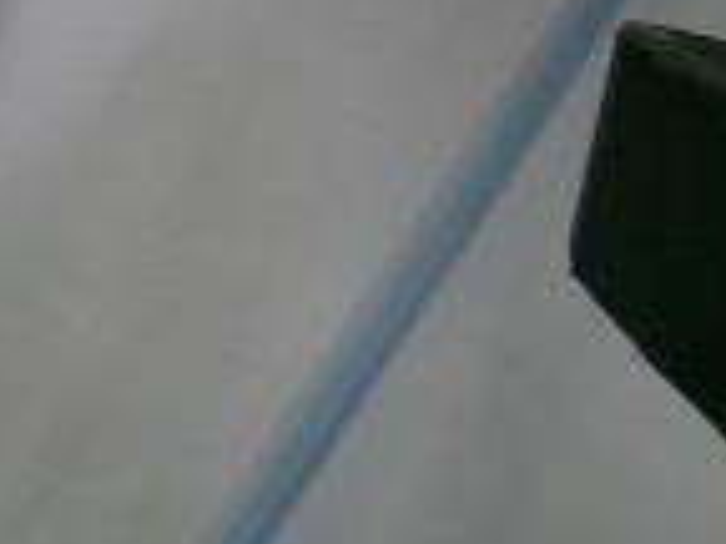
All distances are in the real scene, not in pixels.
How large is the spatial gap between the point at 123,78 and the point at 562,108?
2.75 inches

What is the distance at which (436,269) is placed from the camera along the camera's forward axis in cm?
16.9

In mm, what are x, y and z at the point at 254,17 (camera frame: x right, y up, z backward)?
(-17, 40, -172)

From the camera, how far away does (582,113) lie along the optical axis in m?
0.19

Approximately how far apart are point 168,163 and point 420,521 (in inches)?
2.38

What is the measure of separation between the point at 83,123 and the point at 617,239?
8.4cm

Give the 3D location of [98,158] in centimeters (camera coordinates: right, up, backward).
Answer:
(-3.8, 1.6, -15.6)

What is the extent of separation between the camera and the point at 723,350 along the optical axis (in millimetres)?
94

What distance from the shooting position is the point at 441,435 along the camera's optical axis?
161 millimetres

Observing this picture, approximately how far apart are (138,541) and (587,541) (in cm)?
6.1

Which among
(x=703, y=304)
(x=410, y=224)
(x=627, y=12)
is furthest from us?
(x=627, y=12)

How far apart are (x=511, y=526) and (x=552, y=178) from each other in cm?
5.3

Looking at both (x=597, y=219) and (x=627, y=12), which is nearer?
(x=597, y=219)

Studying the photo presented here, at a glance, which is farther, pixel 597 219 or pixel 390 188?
pixel 390 188

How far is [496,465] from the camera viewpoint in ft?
0.53

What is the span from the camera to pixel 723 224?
0.09 metres

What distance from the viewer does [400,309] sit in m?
0.17

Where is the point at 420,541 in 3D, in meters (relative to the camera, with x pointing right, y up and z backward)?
(0.007, -0.036, -0.156)

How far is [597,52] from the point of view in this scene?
0.19m

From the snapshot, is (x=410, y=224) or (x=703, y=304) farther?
(x=410, y=224)

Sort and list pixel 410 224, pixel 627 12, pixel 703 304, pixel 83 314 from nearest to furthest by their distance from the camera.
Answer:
pixel 703 304, pixel 83 314, pixel 410 224, pixel 627 12

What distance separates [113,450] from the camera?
0.476 ft

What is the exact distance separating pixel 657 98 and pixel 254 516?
8.0 cm
